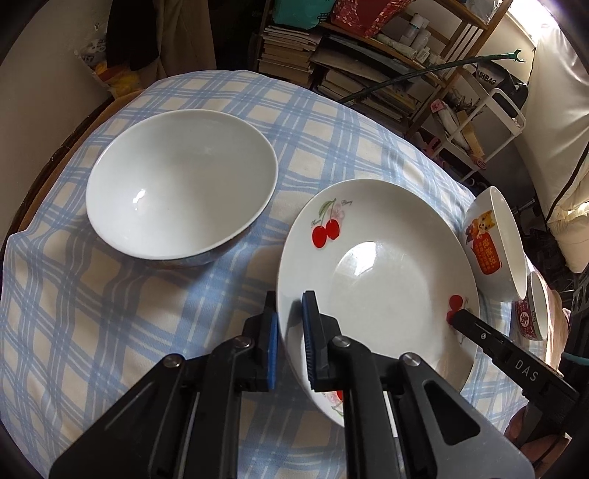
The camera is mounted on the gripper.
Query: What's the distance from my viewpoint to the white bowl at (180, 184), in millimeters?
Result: roughly 146 millimeters
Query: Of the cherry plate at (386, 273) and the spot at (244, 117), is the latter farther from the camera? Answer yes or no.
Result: yes
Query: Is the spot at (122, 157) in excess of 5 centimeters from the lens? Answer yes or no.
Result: yes
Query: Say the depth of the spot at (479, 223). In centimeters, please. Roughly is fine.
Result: roughly 16 centimeters
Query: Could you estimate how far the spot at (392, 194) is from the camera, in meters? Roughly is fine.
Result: roughly 0.17 meters
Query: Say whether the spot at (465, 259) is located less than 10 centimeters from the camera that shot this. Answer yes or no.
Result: no
